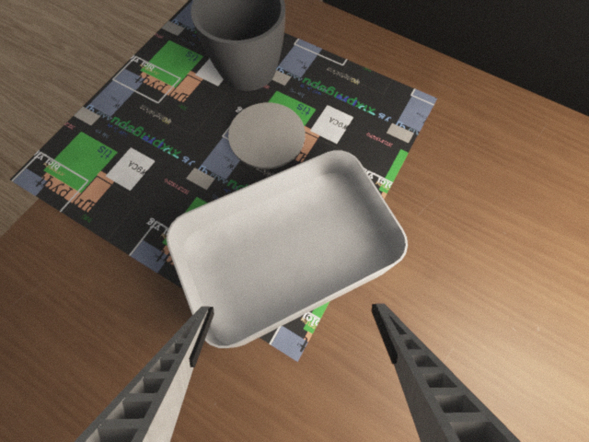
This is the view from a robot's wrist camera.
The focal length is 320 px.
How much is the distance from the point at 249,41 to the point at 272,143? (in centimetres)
11.3 centimetres

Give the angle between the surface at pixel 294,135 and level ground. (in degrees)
0 degrees

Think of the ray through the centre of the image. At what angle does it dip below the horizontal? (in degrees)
70 degrees

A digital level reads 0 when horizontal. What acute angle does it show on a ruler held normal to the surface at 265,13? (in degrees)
8 degrees

